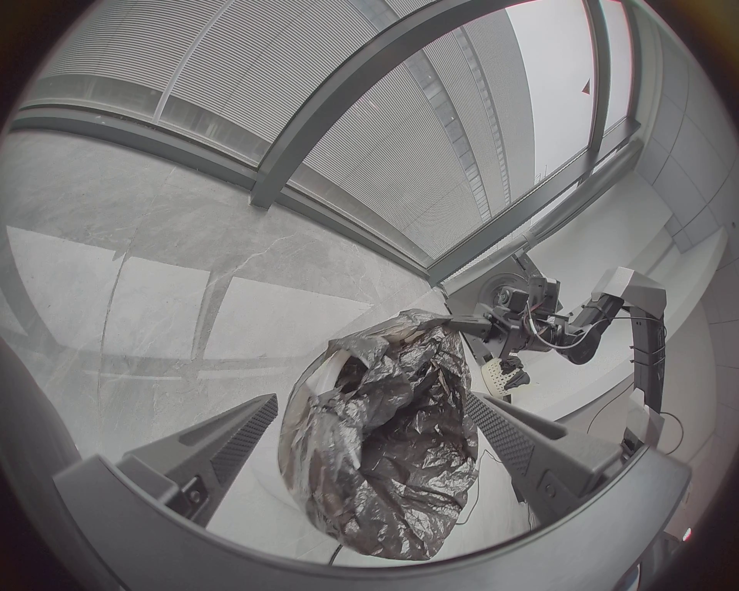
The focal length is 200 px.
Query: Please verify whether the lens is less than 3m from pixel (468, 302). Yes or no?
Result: yes
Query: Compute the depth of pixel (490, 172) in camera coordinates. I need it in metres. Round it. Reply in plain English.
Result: The camera sees pixel (490, 172) at a depth of 0.93m.
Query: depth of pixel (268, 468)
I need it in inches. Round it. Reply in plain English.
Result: Seen from the camera, pixel (268, 468) lies at a depth of 9in.
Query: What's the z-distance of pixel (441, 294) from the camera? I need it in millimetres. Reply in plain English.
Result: Relative to the camera, pixel (441, 294) sits at a depth of 1808mm.
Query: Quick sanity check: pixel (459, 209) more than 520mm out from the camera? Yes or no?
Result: yes
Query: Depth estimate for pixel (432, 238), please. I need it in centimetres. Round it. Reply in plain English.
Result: In camera coordinates, pixel (432, 238) has a depth of 131cm.
